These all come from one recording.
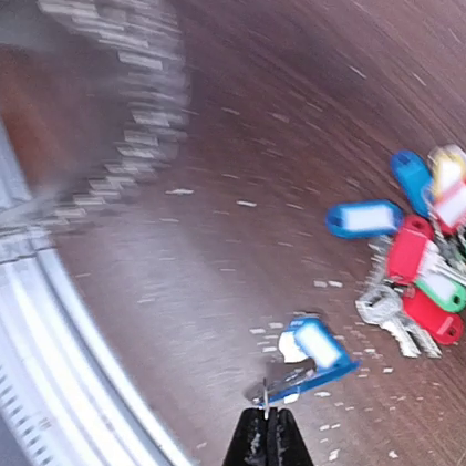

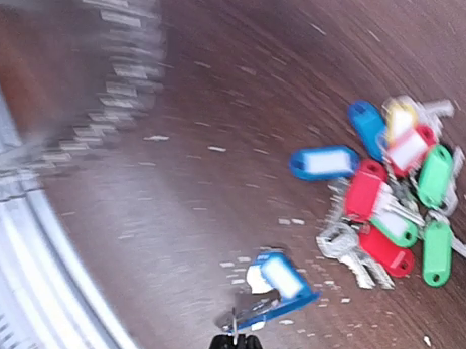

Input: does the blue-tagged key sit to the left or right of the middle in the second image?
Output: Right
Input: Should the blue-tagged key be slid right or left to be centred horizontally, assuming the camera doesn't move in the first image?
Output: Left
